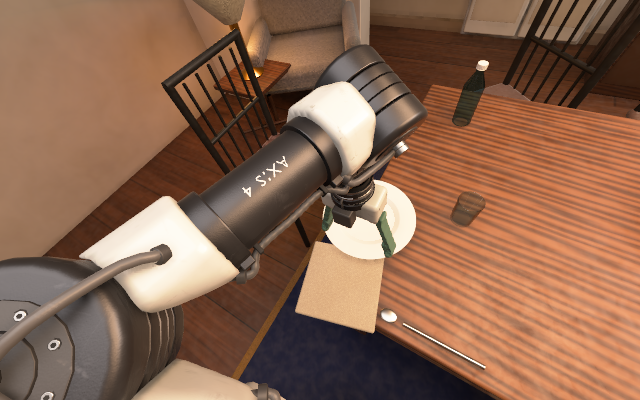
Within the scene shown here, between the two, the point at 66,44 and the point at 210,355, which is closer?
the point at 210,355

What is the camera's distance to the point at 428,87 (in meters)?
2.379

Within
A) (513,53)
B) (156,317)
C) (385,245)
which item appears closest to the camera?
(156,317)

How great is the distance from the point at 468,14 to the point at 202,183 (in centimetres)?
306.2

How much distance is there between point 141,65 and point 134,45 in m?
0.138

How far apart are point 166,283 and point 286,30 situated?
259.6 cm

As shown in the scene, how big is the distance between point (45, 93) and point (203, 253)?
2.364m

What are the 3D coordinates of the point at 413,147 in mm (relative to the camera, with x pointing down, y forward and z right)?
(-205, 996, 364)

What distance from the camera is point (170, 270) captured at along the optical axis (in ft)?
0.456

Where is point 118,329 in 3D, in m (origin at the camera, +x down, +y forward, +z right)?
(0.061, 0.120, -0.095)

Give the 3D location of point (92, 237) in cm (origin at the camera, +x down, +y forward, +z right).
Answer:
(28.6, 194.6, -173.3)

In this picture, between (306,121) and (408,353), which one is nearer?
(306,121)

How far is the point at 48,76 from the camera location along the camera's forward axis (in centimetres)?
162.1

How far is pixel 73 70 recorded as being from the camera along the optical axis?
171.0cm

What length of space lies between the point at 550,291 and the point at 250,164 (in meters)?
0.844

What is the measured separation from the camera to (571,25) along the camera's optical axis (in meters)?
2.272

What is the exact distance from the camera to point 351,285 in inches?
28.59

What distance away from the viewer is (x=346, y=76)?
0.210 meters

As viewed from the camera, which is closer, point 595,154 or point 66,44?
point 595,154

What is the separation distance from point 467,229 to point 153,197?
7.342ft

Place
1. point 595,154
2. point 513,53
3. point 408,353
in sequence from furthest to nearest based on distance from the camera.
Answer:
point 513,53, point 408,353, point 595,154

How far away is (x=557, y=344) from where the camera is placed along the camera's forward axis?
0.598 meters

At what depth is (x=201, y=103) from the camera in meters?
2.603
